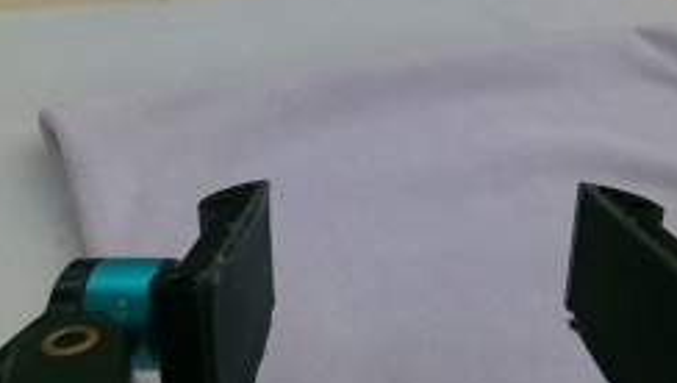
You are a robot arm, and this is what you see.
**Question:** Which one is closer up, the spot at x=514, y=29 or the spot at x=339, y=353?
Options: the spot at x=339, y=353 | the spot at x=514, y=29
**Answer:** the spot at x=339, y=353

**Question:** I need to know which is nearer the camera, the spot at x=62, y=106 or the spot at x=445, y=54.
Options: the spot at x=445, y=54 | the spot at x=62, y=106
**Answer:** the spot at x=62, y=106

**Question:** Compute the norm of the vector from the spot at x=187, y=176 to the spot at x=62, y=106.
Options: 5.7 cm | 11.7 cm
**Answer:** 5.7 cm

**Question:** Compute the depth difference, the spot at x=606, y=109 minus the spot at x=506, y=323.
Options: 3.2 cm | 6.1 cm | 11.5 cm | 21.6 cm
**Answer:** 11.5 cm

**Question:** If you measured straight from the spot at x=514, y=29 to the spot at x=339, y=353 with a ruler, what would you get?
Options: 36.3 cm | 25.4 cm
**Answer:** 25.4 cm

**Question:** Let me check the distance from the spot at x=606, y=109 to the spot at x=445, y=54.
Options: 9.1 cm | 6.1 cm
**Answer:** 9.1 cm

**Question:** What's the z-distance of the spot at x=187, y=176 from the camera?
Options: 21.9 cm | 13.0 cm | 7.7 cm | 36.7 cm
**Answer:** 21.9 cm

